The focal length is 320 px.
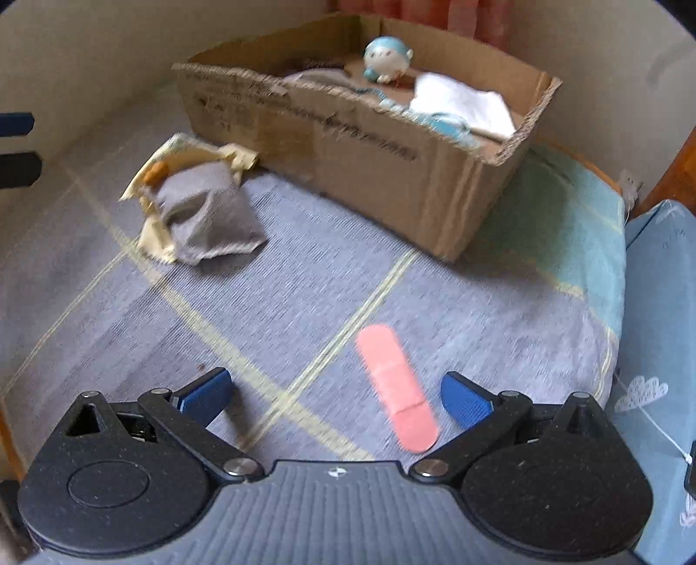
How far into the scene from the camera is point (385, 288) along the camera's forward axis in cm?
17.7

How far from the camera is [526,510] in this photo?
3.9 cm

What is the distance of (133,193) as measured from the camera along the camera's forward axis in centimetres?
18.3

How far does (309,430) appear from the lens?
0.464 feet

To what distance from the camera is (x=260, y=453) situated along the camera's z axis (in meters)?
0.135

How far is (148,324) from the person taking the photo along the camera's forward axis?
0.541ft

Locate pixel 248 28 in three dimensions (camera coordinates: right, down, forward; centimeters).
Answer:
(-15.0, -46.1, 39.2)

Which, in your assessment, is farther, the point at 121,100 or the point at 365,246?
the point at 121,100

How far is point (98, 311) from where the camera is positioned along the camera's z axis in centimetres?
16.8

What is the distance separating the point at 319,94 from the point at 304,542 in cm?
17.2

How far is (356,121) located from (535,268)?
144 millimetres

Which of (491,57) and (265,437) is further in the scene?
(491,57)

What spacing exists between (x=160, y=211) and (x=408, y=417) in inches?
7.42

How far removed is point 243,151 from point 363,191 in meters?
0.106

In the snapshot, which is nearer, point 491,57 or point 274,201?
point 274,201

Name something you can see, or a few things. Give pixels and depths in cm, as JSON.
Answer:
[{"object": "grey pouch", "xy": [200, 213], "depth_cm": 17.6}, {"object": "pink plaster", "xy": [396, 386], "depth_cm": 15.0}, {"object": "blue-and-white plush toy", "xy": [386, 54], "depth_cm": 24.3}, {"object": "open cardboard box", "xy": [370, 147], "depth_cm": 14.8}, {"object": "white cloth", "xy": [460, 101], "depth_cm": 24.0}]

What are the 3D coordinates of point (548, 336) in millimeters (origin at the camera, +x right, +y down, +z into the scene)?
(123, 22, 158)

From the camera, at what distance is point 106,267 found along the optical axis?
0.185m
